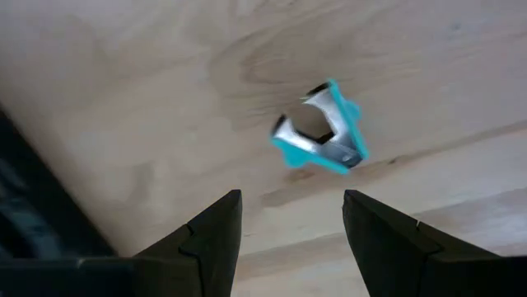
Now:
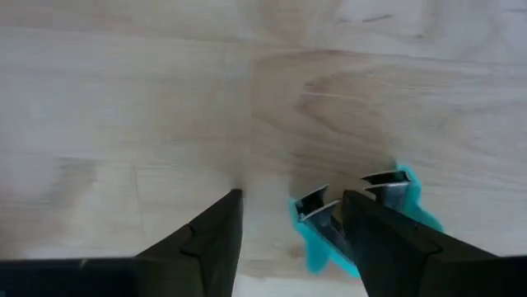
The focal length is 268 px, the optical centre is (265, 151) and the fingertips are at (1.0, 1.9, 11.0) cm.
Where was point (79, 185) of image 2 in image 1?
[147, 180]
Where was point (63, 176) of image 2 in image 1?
[139, 177]
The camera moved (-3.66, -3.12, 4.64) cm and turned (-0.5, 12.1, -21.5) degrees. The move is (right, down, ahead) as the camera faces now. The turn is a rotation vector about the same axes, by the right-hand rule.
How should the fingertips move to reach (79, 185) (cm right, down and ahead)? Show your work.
Match in image 1: (147, 180)
Lens distortion: small
Corrected for the turn = (147, 180) rotated by (0.5, -12.1, 21.5) degrees = (70, 119)
Parallax in y = 119 - 185 = -66 px
Pixels from centre = 119 - 151 = -32 px
Depth = (focal length * move down - pixels from centre * move ahead) / parallax = (268 * (-3.12) - (-32) * 4.64) / (-66) = (-836.16 - (-148.48)) / (-66) = -687.68 / (-66) = 10.4 cm
Right of the camera = (x - centre x) * depth / focal length = (79 - 265) * 10.4 / 268 = -7.2 cm
Down from the camera = (y - centre y) * depth / focal length = (185 - 151) * 10.4 / 268 = 1.3 cm
Offset = (right, down, depth) - fingertips = (-7.2, 1.3, 10.4) - (1.0, 1.9, 11.0) = (-8.2, -0.6, -0.6) cm
If I closed now, would that point be between the fingertips? no
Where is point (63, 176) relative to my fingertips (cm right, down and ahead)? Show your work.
Match in image 1: (139, 177)
Lens distortion: small
Corrected for the turn = (139, 177) rotated by (0.5, -12.1, 21.5) degrees = (62, 112)
Parallax in y = 112 - 176 = -64 px
Pixels from centre = 112 - 151 = -39 px
Depth = (focal length * move down - pixels from centre * move ahead) / parallax = (268 * (-3.12) - (-39) * 4.64) / (-64) = (-836.16 - (-180.96)) / (-64) = -655.2 / (-64) = 10.2 cm
Right of the camera = (x - centre x) * depth / focal length = (63 - 265) * 10.2 / 268 = -7.7 cm
Down from the camera = (y - centre y) * depth / focal length = (176 - 151) * 10.2 / 268 = 1.0 cm
Offset = (right, down, depth) - fingertips = (-7.7, 1.0, 10.2) - (1.0, 1.9, 11.0) = (-8.7, -0.9, -0.8) cm
If I closed now, would that point be between the fingertips? no
